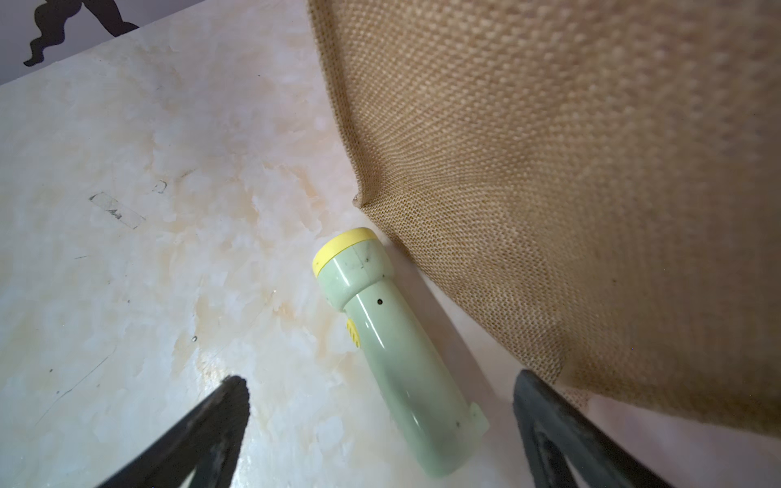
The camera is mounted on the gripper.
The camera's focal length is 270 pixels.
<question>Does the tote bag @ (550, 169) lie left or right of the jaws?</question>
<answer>Right, I think.</answer>
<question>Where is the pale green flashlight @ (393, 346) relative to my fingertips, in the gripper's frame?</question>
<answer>The gripper should go 6 millimeters right, 24 millimeters down and 41 millimeters forward.</answer>
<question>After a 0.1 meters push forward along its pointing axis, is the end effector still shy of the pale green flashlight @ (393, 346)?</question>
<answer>no</answer>
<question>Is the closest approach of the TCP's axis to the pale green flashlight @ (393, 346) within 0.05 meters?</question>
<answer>yes</answer>
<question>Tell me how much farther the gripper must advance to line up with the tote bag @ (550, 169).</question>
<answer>Estimated 20 millimeters.</answer>
